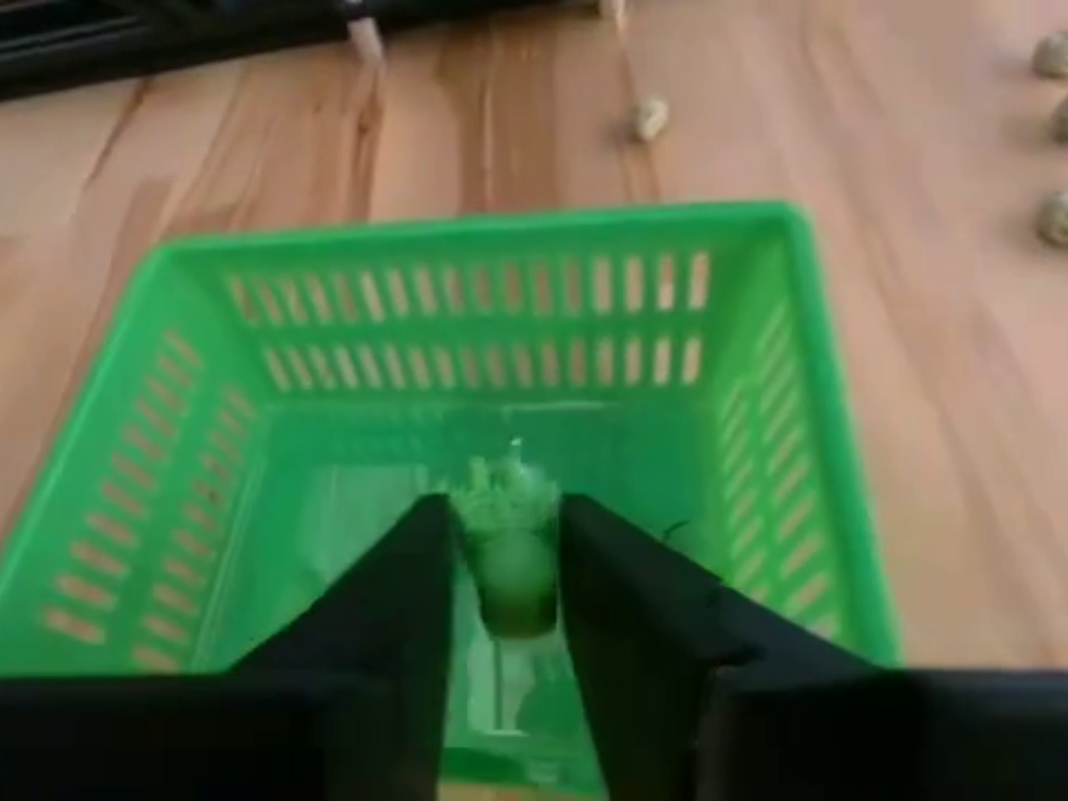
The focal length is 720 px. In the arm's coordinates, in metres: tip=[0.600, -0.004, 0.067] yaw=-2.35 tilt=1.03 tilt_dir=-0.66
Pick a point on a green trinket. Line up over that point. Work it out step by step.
Green trinket: at (508, 541)
Spot straight below the gripper: (515, 522)
Offset right in the picture ≈ -0.001 m
Offset up in the picture ≈ -0.006 m
Picture right, in the arm's axes = (cos(yaw), sin(yaw)) = (cos(-2.35), sin(-2.35)) = (-0.703, -0.711)
Picture up, in the arm's axes = (-sin(yaw), cos(yaw)) = (0.711, -0.703)
Move = offset right × picture right + offset up × picture up = -0.001 × (-0.703, -0.711) + (-0.006) × (0.711, -0.703) = (-0.004, 0.005) m
Goal = tip + move = (0.600, -0.004) + (-0.004, 0.005) = (0.596, 0.001) m
Length of the move = √((-0.004)² + 0.005²) = 0.006 m
Lined up before the move (within 0.02 m)? 0.006 < 0.02, so yes
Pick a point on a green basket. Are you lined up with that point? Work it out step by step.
Green basket: at (788, 446)
Spot straight below the gripper: (515, 522)
Offset right in the picture ≈ 0.050 m
Offset up in the picture ≈ 0.024 m
Picture right, in the arm's axes = (cos(yaw), sin(yaw)) = (cos(-2.35), sin(-2.35)) = (-0.703, -0.711)
Picture up, in the arm's axes = (-sin(yaw), cos(yaw)) = (0.711, -0.703)
Move = offset right × picture right + offset up × picture up = 0.050 × (-0.703, -0.711) + 0.024 × (0.711, -0.703) = (-0.018, -0.052) m
Goal = tip + move = (0.600, -0.004) + (-0.018, -0.052) = (0.582, -0.056) m
Length of the move = √((-0.018)² + (-0.052)²) = 0.055 m
Lined up (within 0.02 m)? 0.055 ≥ 0.02, so no
